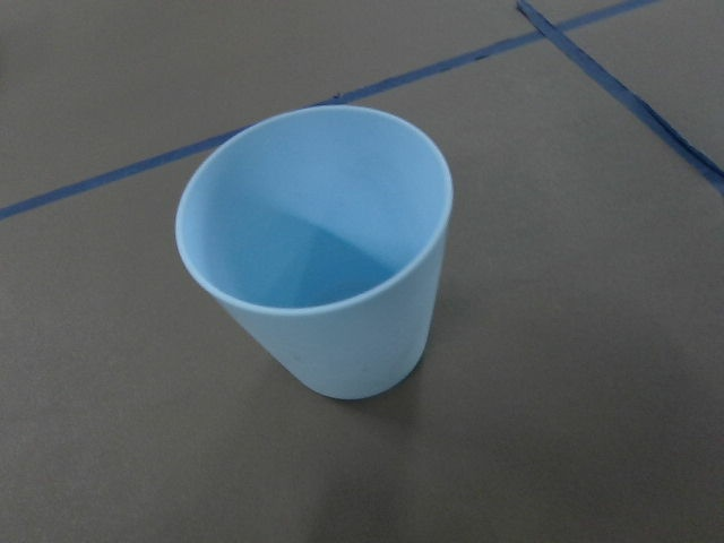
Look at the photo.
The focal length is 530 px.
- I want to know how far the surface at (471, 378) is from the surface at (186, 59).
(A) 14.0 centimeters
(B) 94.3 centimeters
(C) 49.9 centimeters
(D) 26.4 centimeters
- (D) 26.4 centimeters
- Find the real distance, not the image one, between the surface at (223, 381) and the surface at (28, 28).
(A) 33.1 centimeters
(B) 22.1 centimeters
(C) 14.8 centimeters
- (A) 33.1 centimeters
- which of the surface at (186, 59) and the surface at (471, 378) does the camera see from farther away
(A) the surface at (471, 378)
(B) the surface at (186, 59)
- (B) the surface at (186, 59)
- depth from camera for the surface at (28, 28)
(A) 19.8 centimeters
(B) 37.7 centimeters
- (B) 37.7 centimeters
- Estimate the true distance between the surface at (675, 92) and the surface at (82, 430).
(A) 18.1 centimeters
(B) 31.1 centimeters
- (B) 31.1 centimeters
